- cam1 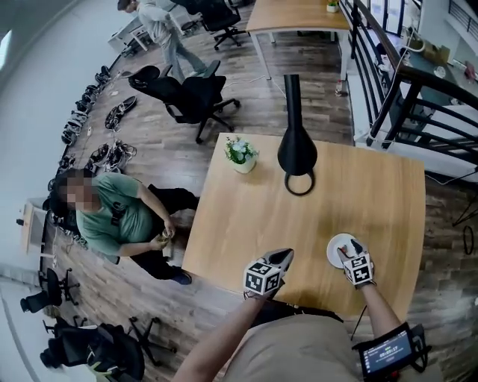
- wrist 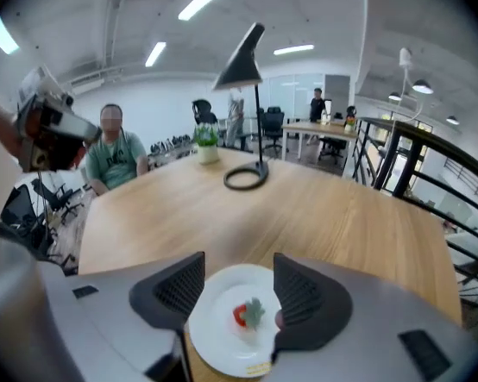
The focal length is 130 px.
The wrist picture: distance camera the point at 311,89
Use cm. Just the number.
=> 352.0
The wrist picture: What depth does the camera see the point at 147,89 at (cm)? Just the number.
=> 332.2
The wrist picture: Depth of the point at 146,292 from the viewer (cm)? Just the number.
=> 4.1
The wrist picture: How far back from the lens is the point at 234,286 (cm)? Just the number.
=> 17.1
